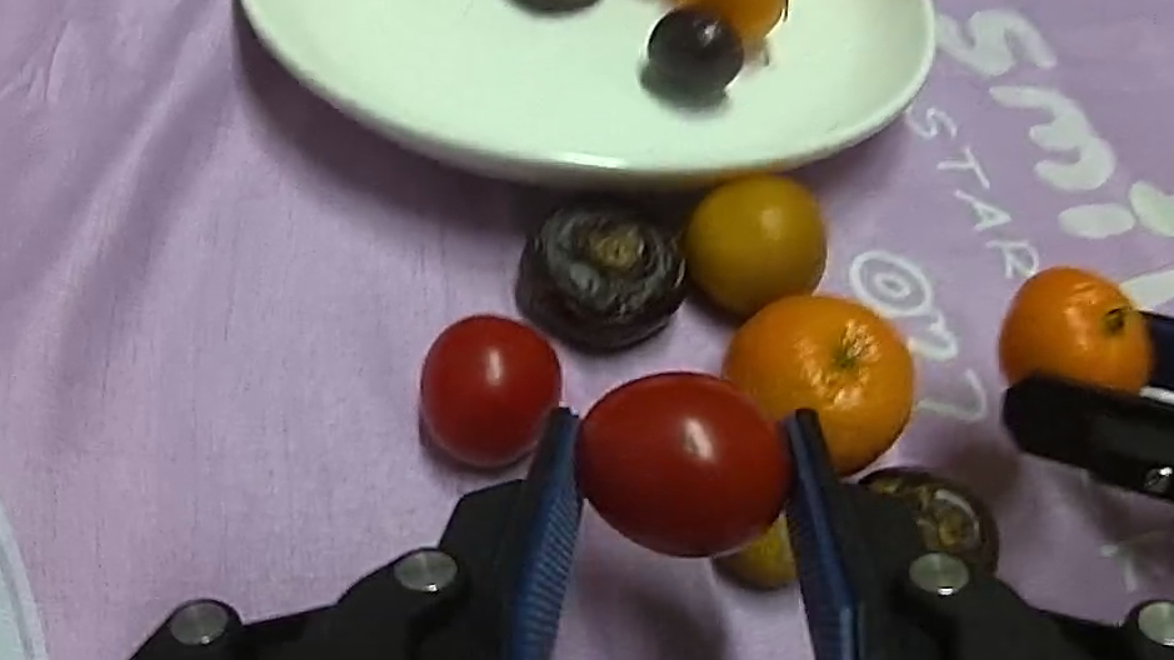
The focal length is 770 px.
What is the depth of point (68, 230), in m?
0.158
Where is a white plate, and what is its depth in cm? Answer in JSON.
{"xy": [418, 45], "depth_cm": 23.4}
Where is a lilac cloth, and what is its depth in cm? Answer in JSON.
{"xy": [56, 321], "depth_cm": 14.2}
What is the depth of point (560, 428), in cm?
11.1
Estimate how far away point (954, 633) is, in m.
0.065
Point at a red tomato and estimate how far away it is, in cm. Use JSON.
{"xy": [682, 463], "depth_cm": 10.2}
